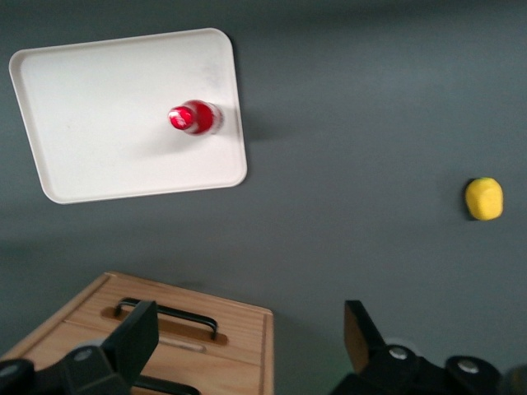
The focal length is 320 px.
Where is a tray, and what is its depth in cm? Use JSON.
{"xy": [91, 140], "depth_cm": 56.5}
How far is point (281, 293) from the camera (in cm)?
63.8
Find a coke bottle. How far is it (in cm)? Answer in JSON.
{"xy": [193, 118], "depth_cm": 38.7}
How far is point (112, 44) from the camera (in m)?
0.526
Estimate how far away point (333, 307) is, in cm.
64.7
